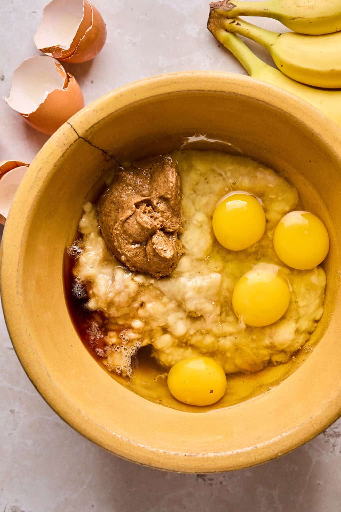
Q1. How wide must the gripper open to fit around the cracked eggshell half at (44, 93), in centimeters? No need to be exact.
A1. 4

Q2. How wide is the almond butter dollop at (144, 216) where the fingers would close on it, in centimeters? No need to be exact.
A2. 5

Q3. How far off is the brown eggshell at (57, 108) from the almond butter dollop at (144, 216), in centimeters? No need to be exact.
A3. 10

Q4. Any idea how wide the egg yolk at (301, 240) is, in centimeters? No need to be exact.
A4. 4

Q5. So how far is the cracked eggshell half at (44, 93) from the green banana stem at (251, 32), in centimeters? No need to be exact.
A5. 15

